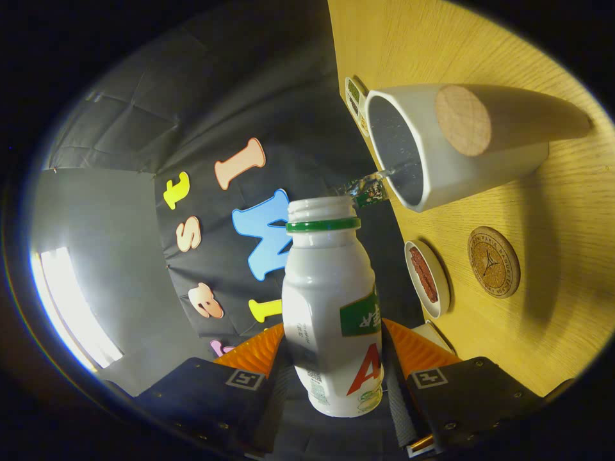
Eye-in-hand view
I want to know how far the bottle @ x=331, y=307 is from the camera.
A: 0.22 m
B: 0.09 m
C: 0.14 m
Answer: B
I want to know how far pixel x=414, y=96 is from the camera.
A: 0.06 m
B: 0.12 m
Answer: A
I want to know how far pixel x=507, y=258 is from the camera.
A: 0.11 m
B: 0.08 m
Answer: A
